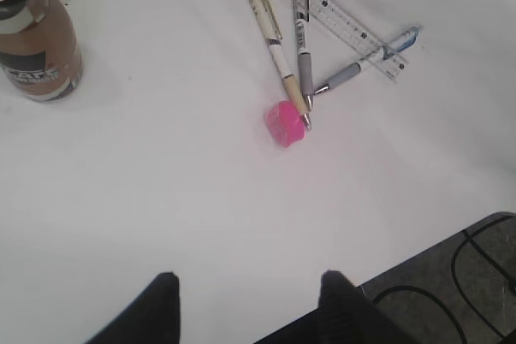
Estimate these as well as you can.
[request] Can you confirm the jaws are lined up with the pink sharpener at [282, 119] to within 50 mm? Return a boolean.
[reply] true
